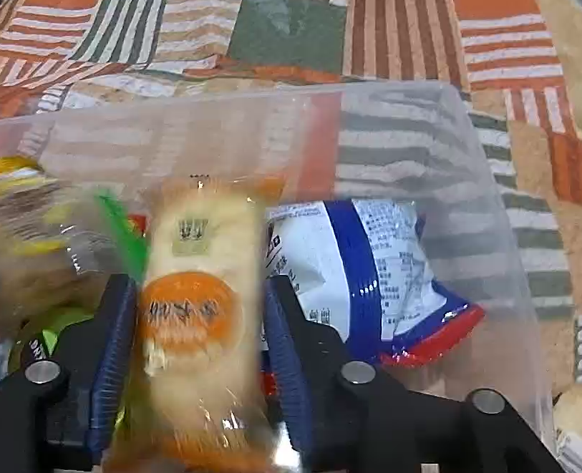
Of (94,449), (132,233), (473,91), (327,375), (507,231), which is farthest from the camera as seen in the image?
(473,91)

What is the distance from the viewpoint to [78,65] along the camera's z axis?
387 millimetres

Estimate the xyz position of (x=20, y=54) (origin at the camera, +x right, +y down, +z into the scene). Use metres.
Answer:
(-0.301, -0.204, 0.402)

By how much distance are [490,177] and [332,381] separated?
0.094 m

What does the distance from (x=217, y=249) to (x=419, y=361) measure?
7.5cm

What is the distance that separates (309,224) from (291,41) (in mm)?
290

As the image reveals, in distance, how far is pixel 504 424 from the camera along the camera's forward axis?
0.071 m

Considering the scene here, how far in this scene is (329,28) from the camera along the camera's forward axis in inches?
15.90

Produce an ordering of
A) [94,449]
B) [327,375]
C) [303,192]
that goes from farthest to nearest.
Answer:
[303,192] > [327,375] > [94,449]

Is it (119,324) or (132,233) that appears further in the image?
(132,233)

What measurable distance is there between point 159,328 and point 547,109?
376 mm

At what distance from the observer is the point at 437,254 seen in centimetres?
20.1

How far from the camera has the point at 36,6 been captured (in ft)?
1.422

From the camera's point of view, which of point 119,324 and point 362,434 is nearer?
point 362,434

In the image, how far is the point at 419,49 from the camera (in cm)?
39.6

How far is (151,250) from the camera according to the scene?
134 millimetres

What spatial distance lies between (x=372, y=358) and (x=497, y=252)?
0.051m

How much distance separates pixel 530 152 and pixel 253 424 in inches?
10.24

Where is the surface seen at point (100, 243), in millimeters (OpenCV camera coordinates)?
(-65, 3, 143)

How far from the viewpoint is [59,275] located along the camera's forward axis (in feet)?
0.438

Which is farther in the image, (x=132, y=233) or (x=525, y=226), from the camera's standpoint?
(x=525, y=226)

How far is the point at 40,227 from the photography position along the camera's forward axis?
0.442 feet

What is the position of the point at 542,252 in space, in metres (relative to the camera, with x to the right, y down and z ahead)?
(0.124, 0.011, 0.191)
